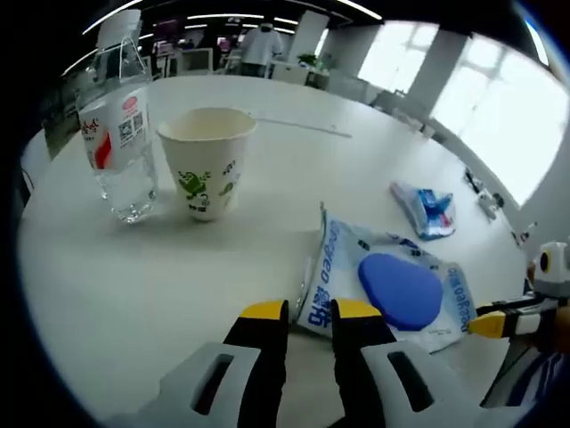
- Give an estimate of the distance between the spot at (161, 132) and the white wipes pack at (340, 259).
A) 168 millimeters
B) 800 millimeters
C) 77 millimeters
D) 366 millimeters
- A
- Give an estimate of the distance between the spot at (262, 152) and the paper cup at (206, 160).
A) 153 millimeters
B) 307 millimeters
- A
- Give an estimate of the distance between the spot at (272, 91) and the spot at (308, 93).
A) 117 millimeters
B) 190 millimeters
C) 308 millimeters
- B
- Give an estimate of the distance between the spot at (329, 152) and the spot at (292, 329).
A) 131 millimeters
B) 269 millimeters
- B
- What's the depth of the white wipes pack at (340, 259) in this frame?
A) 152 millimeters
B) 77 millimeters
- A
